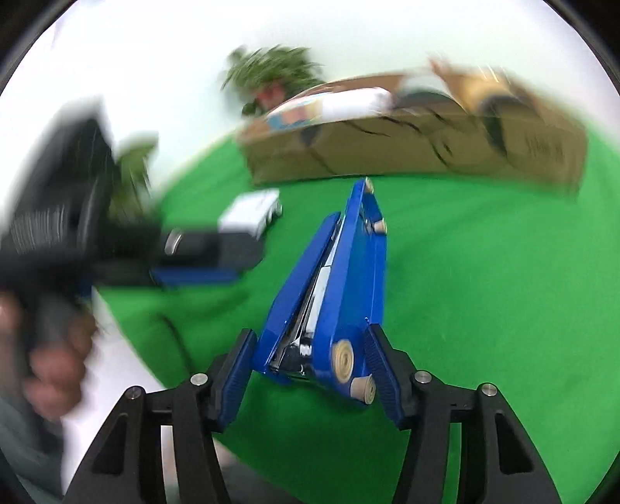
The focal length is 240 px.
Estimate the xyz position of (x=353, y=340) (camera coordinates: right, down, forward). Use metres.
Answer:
(0.019, 0.033, 0.104)

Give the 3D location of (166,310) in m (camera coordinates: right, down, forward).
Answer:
(-0.158, 0.046, 0.224)

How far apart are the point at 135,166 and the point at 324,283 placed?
490 millimetres

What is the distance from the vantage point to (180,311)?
214mm

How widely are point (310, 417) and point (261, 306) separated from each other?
0.308 feet

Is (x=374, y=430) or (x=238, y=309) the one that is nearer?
(x=374, y=430)

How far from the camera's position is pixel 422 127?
0.17 metres

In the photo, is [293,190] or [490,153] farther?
[293,190]

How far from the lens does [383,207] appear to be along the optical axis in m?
0.20

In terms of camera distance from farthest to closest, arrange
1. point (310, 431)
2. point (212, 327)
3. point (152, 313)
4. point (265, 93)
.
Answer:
point (265, 93) → point (152, 313) → point (212, 327) → point (310, 431)

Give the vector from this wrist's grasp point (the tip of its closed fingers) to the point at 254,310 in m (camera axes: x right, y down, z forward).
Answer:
(-0.046, -0.003, 0.052)

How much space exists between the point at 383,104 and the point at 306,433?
0.893 ft

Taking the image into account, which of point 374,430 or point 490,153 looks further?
point 490,153

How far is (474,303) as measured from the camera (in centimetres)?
11.9

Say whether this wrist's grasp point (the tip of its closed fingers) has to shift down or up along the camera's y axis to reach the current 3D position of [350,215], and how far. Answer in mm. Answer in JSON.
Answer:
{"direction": "up", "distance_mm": 67}

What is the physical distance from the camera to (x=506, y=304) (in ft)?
0.35

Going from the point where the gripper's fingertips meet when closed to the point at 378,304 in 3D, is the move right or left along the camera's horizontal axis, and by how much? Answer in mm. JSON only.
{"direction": "right", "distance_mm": 38}

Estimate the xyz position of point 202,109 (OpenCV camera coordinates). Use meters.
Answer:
(-0.456, -0.663, 0.760)

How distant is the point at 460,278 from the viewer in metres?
0.13

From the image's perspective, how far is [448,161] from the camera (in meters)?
0.19

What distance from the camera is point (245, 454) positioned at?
108 millimetres

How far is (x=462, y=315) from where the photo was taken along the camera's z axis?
118mm

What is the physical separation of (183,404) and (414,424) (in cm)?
7.5

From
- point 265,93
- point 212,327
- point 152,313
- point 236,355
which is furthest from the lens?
point 265,93

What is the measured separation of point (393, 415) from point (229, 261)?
9.3 centimetres

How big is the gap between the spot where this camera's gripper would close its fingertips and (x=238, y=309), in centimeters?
8.5

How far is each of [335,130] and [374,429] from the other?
0.25 metres
